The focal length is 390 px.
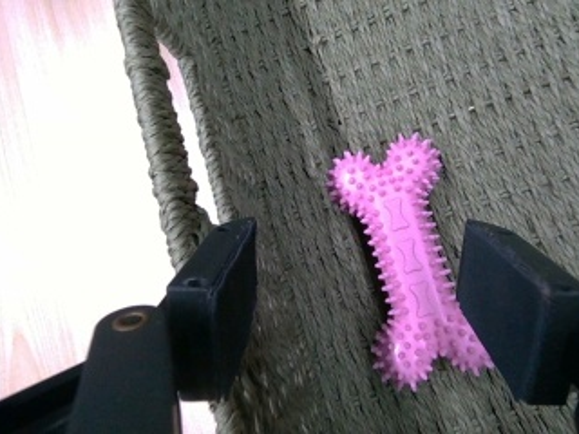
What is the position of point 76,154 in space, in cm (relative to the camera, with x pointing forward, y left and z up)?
(27.1, 14.0, 4.1)

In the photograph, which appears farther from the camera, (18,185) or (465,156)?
(18,185)

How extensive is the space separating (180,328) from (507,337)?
0.064 meters

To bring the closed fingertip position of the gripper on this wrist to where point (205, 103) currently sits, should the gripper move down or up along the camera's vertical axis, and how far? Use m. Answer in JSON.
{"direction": "up", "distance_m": 0.056}

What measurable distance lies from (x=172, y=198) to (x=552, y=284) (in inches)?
3.70

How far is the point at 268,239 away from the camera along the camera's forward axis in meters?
0.220

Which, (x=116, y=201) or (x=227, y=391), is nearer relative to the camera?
(x=227, y=391)

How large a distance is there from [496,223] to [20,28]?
34.8cm

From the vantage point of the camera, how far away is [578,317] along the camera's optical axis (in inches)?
2.51

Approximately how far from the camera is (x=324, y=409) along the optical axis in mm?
205

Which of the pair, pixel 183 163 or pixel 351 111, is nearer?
pixel 183 163

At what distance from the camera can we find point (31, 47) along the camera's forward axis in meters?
0.293

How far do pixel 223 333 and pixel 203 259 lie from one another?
15 millimetres

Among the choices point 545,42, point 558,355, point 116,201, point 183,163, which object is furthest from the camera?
point 116,201

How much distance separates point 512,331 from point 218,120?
0.525ft

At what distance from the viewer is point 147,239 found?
25.0 centimetres

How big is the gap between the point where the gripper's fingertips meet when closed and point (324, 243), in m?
0.107

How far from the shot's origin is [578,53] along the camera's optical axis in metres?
0.203

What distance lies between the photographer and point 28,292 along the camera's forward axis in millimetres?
264

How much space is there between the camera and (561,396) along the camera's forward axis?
0.068 m

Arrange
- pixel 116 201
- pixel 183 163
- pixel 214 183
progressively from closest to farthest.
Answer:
1. pixel 183 163
2. pixel 214 183
3. pixel 116 201

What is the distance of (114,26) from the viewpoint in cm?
27.9

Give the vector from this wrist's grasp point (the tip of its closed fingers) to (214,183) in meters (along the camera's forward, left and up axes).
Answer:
(0.052, 0.048, 0.020)

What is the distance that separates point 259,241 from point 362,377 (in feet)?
0.293

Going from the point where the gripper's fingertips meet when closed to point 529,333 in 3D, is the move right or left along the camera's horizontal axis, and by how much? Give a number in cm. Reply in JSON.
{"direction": "right", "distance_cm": 2.7}

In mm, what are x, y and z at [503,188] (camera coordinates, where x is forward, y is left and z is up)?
(202, -115, 15)

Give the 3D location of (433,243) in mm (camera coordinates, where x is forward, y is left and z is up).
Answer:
(182, -68, -12)
